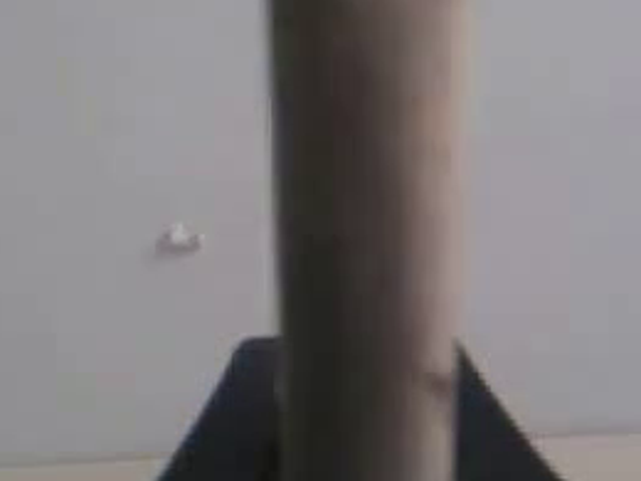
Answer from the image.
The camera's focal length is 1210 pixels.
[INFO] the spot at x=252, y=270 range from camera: 63.2 centimeters
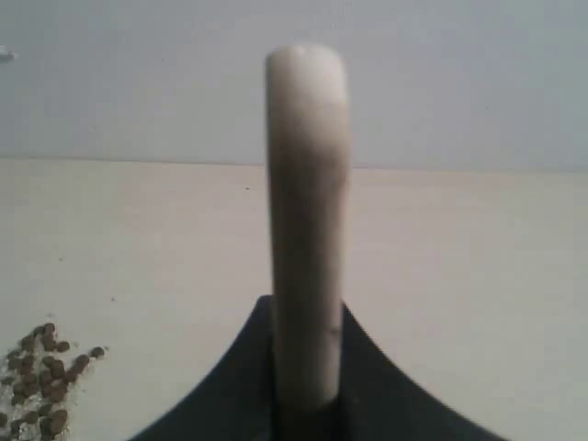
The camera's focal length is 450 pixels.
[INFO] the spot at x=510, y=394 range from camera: 28.3 centimeters
